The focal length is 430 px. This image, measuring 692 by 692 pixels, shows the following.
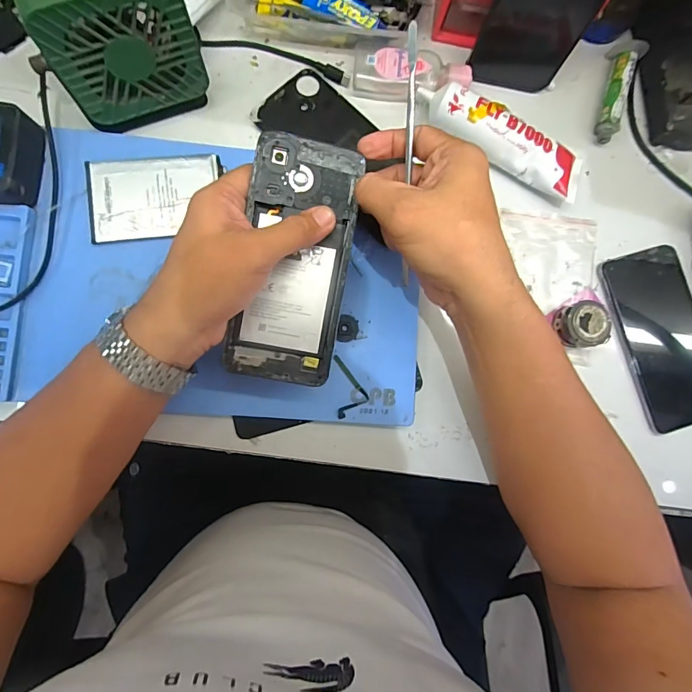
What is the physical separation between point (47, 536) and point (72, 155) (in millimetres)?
287

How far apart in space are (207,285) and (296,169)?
0.356 ft

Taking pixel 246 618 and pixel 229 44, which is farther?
pixel 229 44

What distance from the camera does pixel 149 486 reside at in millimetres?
502

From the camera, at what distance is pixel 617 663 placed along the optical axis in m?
0.27

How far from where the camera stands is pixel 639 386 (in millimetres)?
373

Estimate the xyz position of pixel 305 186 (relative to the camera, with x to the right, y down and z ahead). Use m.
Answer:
(-0.029, -0.112, 0.299)

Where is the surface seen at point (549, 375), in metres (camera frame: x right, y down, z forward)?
(0.131, 0.019, 0.275)

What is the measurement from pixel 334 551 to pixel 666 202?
443mm

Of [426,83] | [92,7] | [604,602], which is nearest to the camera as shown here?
[92,7]

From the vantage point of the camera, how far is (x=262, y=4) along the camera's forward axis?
0.36 metres

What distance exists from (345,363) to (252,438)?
0.317 feet

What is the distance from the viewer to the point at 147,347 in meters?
0.26

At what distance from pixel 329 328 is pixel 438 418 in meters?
0.13

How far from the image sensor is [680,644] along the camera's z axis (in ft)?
0.83

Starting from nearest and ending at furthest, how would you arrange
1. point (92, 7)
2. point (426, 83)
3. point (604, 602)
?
point (92, 7), point (604, 602), point (426, 83)

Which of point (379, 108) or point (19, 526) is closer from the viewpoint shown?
point (19, 526)

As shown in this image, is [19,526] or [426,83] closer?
[19,526]

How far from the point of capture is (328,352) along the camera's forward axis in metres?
0.31

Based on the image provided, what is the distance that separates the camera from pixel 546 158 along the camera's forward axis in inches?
14.27

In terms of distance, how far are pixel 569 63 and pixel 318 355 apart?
36.8 cm

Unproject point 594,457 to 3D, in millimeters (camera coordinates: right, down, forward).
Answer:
(165, 74, 283)

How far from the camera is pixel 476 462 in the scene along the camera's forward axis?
359 millimetres
